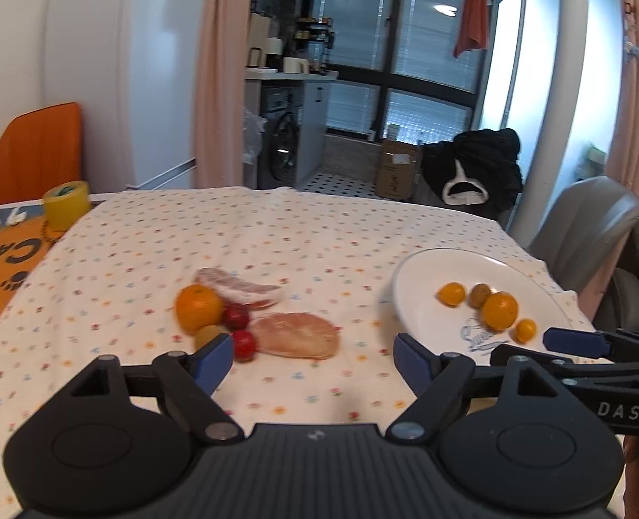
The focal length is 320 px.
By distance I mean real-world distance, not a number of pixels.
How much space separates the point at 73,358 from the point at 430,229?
476 millimetres

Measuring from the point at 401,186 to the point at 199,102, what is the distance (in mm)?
1762

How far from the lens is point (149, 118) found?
794 mm

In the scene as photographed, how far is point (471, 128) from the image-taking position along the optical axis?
2.278 meters

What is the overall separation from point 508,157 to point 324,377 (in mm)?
1214

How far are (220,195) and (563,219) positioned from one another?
3.923 feet

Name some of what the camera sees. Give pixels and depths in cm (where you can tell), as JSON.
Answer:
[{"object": "flowered tablecloth", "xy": [156, 243], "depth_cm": 34.7}, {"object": "olive-coloured fruit", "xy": [480, 295], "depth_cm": 29.7}, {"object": "greenish fruit", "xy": [210, 335]}, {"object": "white plate", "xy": [421, 277], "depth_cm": 31.0}]

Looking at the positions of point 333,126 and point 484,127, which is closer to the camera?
point 484,127

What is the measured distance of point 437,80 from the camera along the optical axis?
221.3cm

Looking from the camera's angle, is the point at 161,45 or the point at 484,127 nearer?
the point at 161,45

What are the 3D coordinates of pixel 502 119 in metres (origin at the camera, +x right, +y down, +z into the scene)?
(1.101, -0.846, 1.547)

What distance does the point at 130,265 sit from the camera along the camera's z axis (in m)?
0.305

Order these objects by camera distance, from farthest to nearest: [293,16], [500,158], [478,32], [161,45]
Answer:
[293,16] → [478,32] → [500,158] → [161,45]

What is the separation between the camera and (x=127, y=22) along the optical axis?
557 mm

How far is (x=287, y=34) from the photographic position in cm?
221.0

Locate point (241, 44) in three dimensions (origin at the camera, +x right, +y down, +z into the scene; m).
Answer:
(-0.292, -0.822, 0.979)

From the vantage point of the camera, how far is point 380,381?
0.745 ft

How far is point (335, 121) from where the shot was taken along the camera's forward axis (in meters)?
2.660
